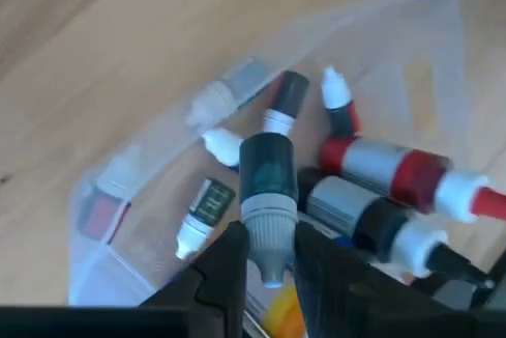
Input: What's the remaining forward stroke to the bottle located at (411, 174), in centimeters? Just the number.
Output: 8.1
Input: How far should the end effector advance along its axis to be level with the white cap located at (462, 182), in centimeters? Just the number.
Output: 6.2
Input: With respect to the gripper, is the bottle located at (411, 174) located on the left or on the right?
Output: right
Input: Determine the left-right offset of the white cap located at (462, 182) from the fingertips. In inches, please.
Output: right 4.2
